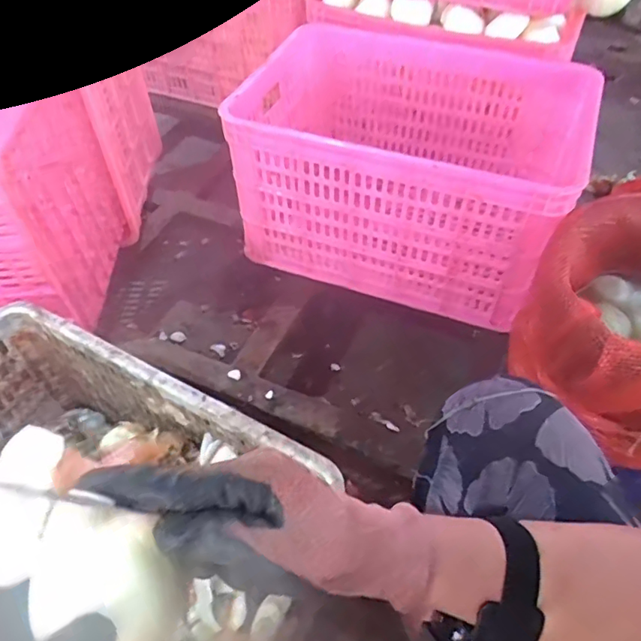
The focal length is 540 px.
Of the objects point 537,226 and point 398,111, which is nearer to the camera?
point 537,226

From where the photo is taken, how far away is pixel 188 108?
1.301 m

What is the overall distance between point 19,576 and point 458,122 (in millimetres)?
927

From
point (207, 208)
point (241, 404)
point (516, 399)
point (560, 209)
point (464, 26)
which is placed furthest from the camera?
point (207, 208)

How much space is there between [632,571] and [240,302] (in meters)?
0.870

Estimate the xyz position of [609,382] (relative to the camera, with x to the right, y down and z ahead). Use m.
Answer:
(0.303, 0.065, 0.568)

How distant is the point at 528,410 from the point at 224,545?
234 mm

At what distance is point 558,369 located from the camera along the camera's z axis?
629 millimetres

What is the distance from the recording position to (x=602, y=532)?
0.327 m

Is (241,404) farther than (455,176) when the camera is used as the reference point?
Yes

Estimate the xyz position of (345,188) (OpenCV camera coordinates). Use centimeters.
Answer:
(3.6, -19.0, 77.8)

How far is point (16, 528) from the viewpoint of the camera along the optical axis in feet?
0.941

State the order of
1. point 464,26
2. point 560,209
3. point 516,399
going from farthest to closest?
point 464,26, point 560,209, point 516,399

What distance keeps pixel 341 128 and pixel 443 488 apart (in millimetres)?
825

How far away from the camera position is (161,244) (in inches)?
46.84

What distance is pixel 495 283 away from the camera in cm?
81.6

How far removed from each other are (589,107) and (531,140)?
6.69 inches

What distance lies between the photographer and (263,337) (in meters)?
0.878

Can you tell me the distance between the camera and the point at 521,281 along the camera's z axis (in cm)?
79.0

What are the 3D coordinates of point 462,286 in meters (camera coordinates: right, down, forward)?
(0.219, -0.053, 0.838)

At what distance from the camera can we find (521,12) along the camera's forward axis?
2.882ft

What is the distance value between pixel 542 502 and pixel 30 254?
2.165ft

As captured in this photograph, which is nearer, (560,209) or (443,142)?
(560,209)
